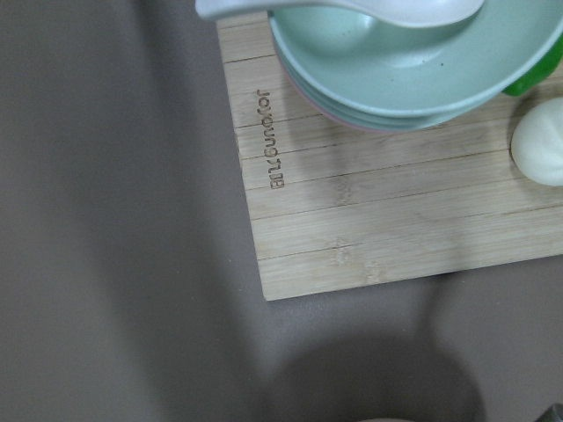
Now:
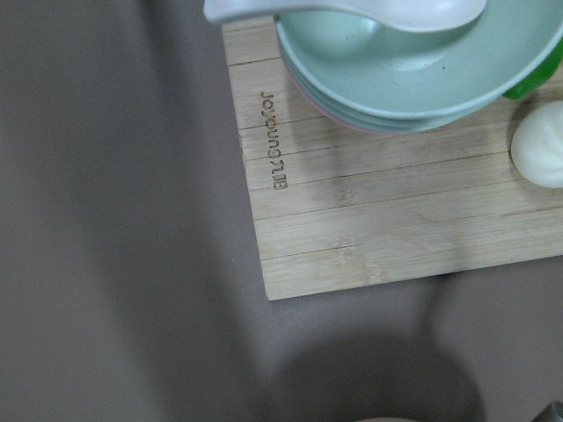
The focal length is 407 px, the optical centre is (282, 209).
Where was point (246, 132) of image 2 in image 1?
[242, 130]
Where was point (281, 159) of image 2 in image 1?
[277, 158]
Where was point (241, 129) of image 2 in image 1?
[237, 128]
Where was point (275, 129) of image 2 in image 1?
[272, 128]
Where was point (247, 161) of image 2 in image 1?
[243, 160]
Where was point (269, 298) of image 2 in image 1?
[267, 298]
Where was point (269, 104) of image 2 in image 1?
[265, 102]
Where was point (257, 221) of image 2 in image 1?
[254, 220]
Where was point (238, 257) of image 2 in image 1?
[235, 257]
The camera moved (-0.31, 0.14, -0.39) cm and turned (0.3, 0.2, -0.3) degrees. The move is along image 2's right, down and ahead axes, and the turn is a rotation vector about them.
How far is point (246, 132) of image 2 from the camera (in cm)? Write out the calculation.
Same point in image 1: (242, 130)
Lens distortion: small
With the camera's turn undone = (242, 130) rotated by (-0.3, -0.2, 0.3) degrees = (241, 132)
Parallax in x = 241 - 246 = -5 px, too small to triangulate
Estimated depth ~ 29.3 cm
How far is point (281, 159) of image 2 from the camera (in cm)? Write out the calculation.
Same point in image 1: (277, 158)
Lens distortion: small
With the camera's turn undone = (277, 158) rotated by (-0.3, -0.2, 0.3) degrees = (276, 160)
Parallax in x = 276 - 281 = -5 px, too small to triangulate
Estimated depth ~ 29.6 cm
